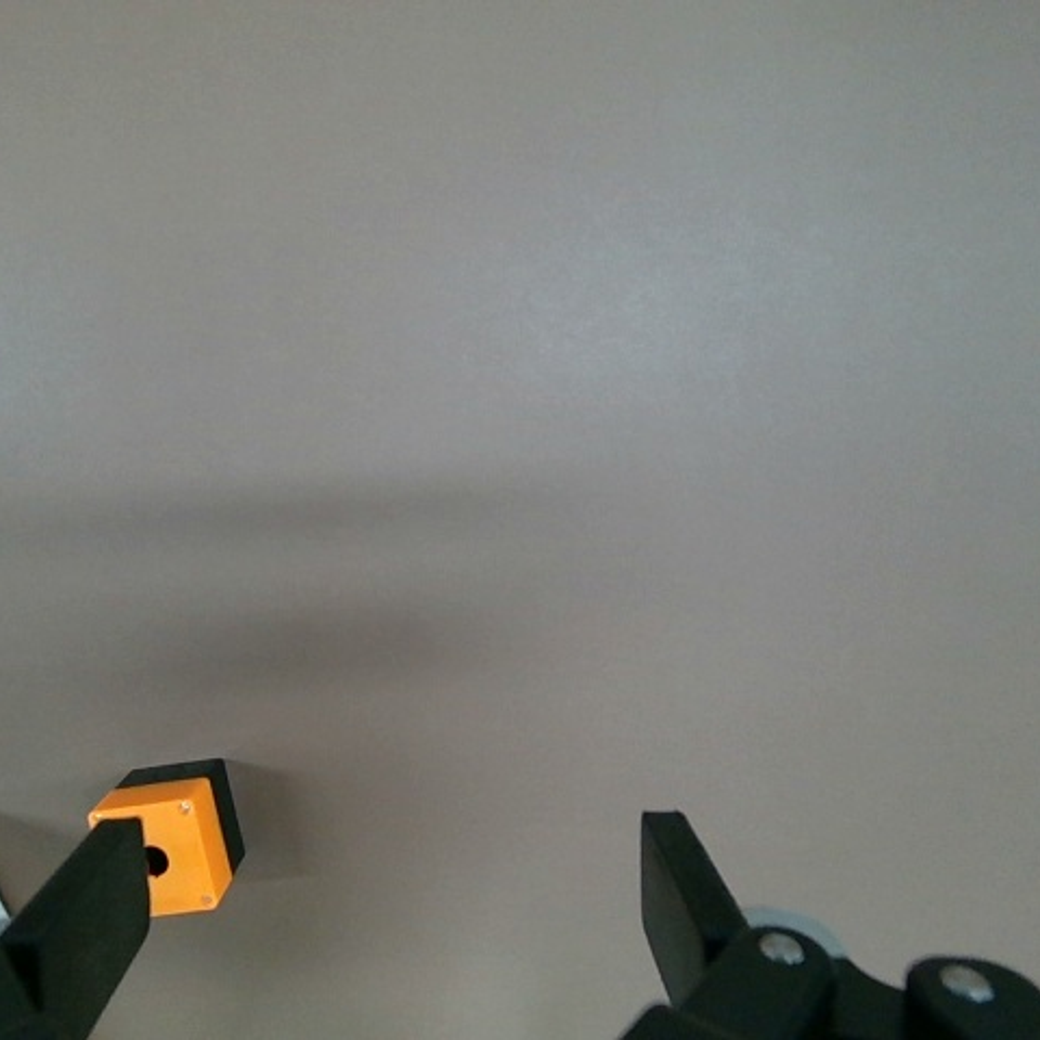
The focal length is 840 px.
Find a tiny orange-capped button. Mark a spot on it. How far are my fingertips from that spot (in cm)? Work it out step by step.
Where the fingertips would meet: at (394, 828), depth: about 16.4 cm
Tiny orange-capped button: at (180, 802), depth: about 53.4 cm
Forward = object depth - fingertip depth = 53.4 - 16.4 = 37.0 cm
Right of the fingertips: about -16.1 cm
Down from the fingertips: about 11.9 cm
Total distance = sqrt(forward^2 + right^2 + down^2) = sqrt(37.0^2 + (-16.1)^2 + 11.9^2) = 42.1 cm
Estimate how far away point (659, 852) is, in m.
0.14
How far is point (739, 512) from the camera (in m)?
0.54
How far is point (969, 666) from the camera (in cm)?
54.7
